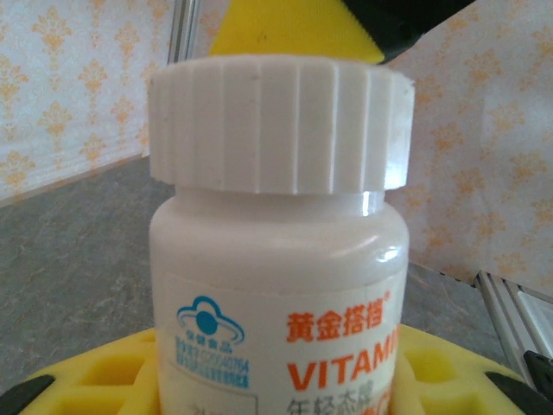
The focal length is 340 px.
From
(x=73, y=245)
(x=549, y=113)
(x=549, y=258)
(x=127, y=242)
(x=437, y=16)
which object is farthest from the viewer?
(x=549, y=258)

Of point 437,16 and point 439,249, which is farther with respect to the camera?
point 439,249

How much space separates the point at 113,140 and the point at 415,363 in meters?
0.68

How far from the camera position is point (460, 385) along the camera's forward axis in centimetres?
6.2

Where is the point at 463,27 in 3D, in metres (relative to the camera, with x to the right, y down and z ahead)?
(0.313, -0.296, 0.550)

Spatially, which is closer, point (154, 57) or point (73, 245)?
point (73, 245)

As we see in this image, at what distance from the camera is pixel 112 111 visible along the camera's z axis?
61.4 cm

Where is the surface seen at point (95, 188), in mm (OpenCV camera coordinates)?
(-292, -32, 558)

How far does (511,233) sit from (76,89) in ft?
2.63

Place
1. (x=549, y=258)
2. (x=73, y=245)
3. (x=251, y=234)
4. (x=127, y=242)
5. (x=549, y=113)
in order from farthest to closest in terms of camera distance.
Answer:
(x=549, y=258), (x=549, y=113), (x=127, y=242), (x=73, y=245), (x=251, y=234)

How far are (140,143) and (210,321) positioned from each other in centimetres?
74.2

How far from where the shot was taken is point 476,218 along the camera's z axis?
648mm

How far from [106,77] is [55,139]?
136 mm

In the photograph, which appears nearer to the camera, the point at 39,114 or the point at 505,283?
the point at 39,114

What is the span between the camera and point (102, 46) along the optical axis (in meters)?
0.54

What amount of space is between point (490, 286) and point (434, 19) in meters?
0.66

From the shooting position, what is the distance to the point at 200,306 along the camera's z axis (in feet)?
0.17

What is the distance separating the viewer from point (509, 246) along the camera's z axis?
0.65m

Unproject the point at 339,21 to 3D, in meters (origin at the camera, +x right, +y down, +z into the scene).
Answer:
(0.022, -0.061, 0.111)

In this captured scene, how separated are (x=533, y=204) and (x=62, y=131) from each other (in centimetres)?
81.4

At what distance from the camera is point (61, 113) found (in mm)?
515

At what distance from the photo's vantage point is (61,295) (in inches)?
14.14

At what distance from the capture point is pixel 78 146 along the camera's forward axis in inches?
22.38
